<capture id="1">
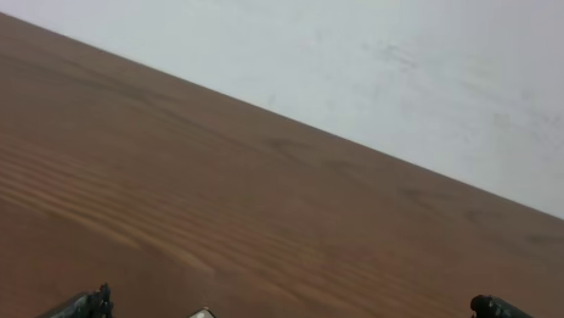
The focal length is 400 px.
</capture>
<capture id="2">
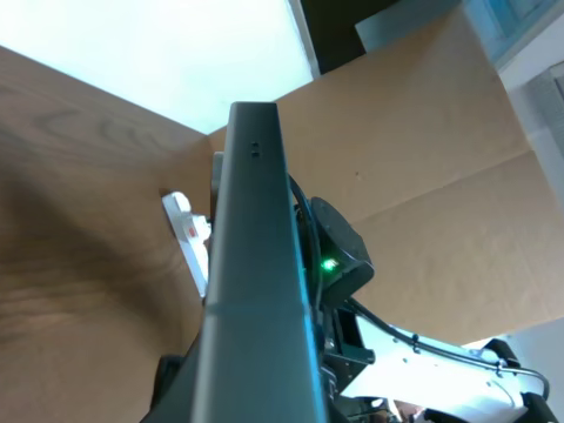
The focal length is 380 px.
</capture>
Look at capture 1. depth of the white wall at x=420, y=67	567 millimetres.
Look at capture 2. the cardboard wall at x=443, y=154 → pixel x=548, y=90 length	2833 millimetres.
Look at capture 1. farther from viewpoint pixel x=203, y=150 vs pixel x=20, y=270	Pixel x=203, y=150.
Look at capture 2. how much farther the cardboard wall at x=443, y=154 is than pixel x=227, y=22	342 millimetres.
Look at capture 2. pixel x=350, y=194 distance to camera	1050 millimetres.
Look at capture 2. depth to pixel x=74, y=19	483 millimetres.
